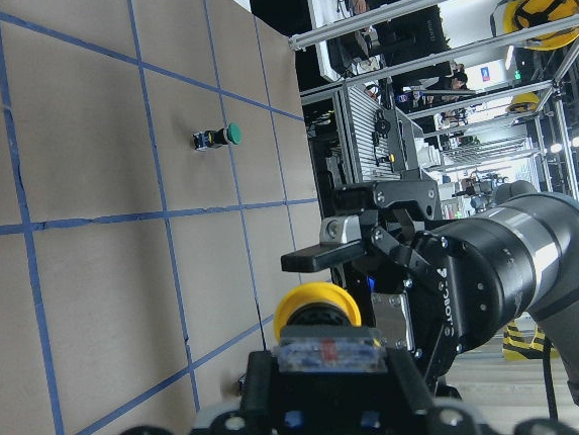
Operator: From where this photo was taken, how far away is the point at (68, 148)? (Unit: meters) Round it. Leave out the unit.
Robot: 0.58
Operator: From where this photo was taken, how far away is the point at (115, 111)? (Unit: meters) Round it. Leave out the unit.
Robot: 0.67
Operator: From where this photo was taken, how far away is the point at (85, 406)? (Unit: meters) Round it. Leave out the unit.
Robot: 0.55
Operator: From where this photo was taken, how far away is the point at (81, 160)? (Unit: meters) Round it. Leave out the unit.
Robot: 0.60
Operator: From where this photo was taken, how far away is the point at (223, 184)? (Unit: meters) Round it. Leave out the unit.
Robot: 0.91
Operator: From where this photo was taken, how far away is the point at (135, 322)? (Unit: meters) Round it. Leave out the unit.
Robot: 0.64
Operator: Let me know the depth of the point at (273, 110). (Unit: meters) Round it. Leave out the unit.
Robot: 1.19
